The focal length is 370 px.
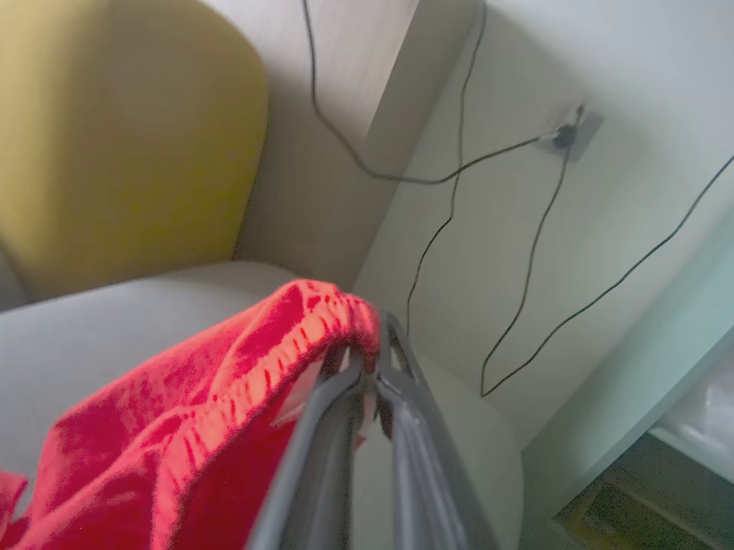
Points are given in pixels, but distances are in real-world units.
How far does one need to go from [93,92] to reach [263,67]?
264 mm

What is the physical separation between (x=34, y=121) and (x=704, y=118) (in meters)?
0.97

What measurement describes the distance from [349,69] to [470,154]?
323 millimetres

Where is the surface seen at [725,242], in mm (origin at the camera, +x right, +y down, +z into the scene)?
(565, -52, 571)

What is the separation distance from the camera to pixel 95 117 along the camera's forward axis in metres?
0.43

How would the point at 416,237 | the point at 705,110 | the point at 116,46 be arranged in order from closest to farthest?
the point at 116,46 < the point at 705,110 < the point at 416,237

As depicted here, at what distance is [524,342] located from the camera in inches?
31.83

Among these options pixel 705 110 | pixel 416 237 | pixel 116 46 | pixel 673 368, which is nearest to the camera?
pixel 116 46

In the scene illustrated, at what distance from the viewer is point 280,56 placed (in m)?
0.63

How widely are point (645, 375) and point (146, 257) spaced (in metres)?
0.80

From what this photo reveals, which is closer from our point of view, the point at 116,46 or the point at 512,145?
the point at 116,46

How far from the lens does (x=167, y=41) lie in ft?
1.48

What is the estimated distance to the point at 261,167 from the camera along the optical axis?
2.264ft

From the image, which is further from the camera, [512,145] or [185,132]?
[512,145]

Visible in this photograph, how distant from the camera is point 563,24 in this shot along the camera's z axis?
69.0cm

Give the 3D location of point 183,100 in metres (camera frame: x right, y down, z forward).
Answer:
(-0.242, -0.230, 0.494)

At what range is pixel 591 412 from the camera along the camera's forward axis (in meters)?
0.68

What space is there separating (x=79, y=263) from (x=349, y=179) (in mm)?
411

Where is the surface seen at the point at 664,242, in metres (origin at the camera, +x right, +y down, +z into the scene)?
(0.542, -0.060, 0.671)

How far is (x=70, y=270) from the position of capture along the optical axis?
498 millimetres

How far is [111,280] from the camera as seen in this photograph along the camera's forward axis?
53.4 centimetres

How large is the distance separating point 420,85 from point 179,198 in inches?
18.04
